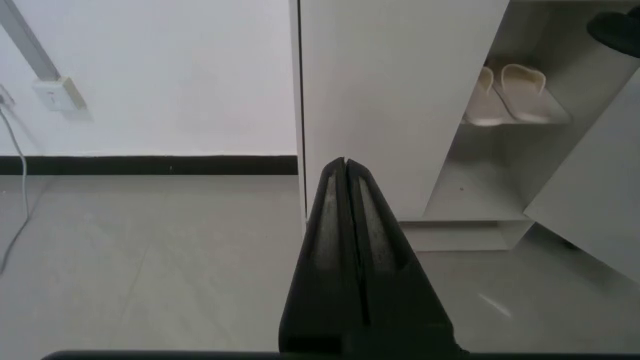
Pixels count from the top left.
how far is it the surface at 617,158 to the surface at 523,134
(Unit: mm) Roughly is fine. 254mm.
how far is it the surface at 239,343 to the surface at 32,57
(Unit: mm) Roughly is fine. 848mm.
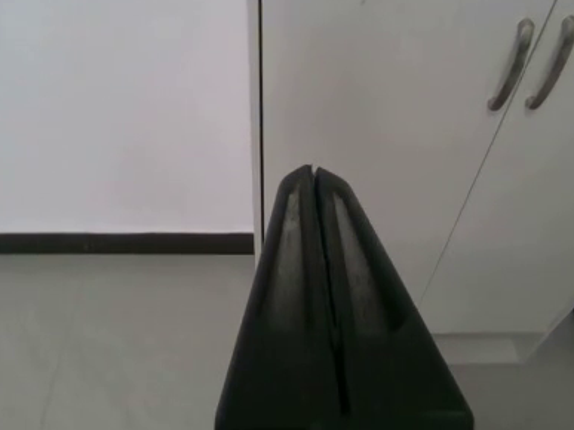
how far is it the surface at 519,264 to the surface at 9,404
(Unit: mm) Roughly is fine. 1039mm.
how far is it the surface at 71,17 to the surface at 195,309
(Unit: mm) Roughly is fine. 685mm.
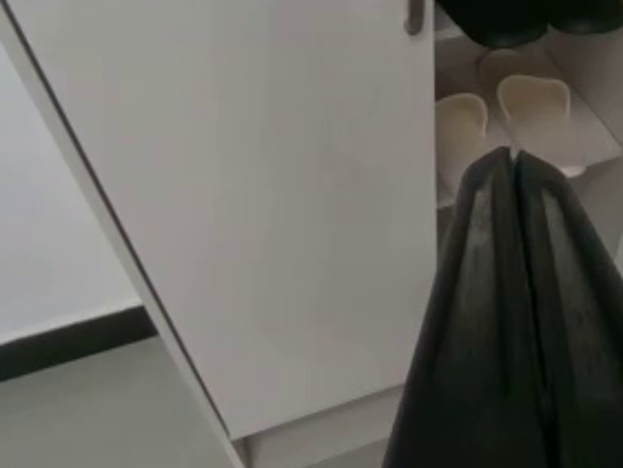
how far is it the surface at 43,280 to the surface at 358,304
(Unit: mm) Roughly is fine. 527mm.
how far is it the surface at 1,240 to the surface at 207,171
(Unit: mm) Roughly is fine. 547mm.
